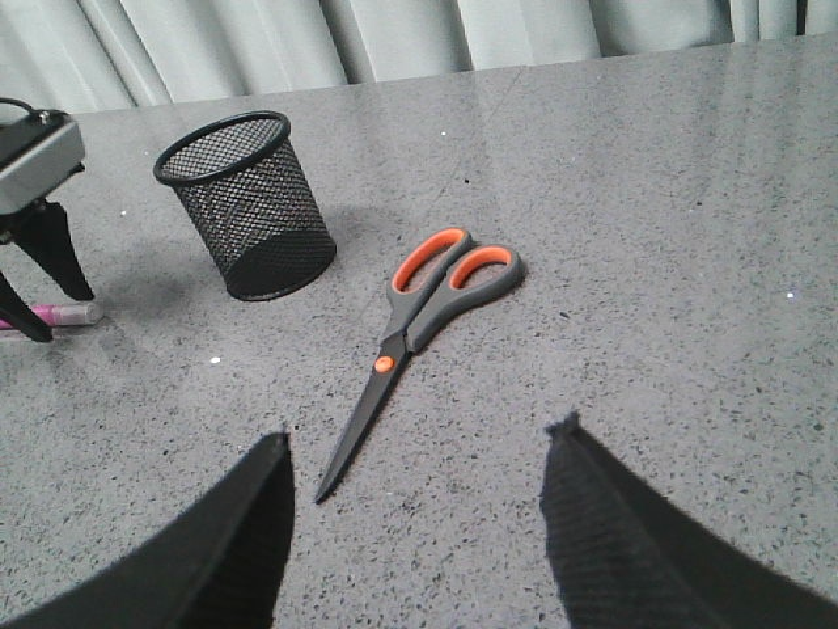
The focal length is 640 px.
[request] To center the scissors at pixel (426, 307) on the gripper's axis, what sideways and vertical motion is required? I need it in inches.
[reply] 0.2 inches right, 2.5 inches down
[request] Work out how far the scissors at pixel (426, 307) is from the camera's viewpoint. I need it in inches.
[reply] 14.6 inches
